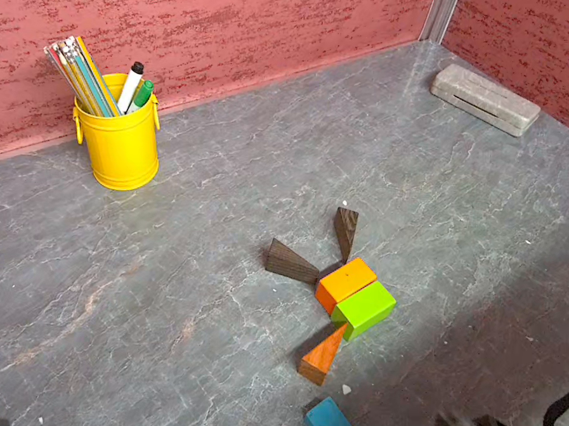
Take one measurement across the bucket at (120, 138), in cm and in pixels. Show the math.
Real size ≈ 8.6 cm
Edge pixels: (87, 147), (155, 140)
Size in pixels = √((155 − 87)² + (147 − 140)²) = 68 px
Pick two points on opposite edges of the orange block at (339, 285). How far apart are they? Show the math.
Real size ≈ 6.7 cm
Edge pixels: (319, 301), (367, 265)
Size in pixels = √((367 − 319)² + (301 − 265)²) = 60 px
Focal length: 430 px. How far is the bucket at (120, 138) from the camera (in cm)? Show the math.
Distance from the camera = focal length × real size ÷ size in pixels = 430 × 8.6 ÷ 68 = 54.4 cm
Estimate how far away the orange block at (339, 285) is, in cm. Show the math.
Distance from the camera = focal length × real size ÷ size in pixels = 430 × 6.7 ÷ 60 = 48.0 cm
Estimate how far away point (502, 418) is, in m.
0.41
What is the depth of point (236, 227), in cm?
55.3
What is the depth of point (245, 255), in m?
0.53
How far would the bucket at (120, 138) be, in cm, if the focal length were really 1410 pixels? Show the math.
Distance from the camera = focal length × real size ÷ size in pixels = 1410 × 8.6 ÷ 68 = 178.3 cm
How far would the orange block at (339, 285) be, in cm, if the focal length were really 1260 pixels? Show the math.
Distance from the camera = focal length × real size ÷ size in pixels = 1260 × 6.7 ÷ 60 = 140.7 cm
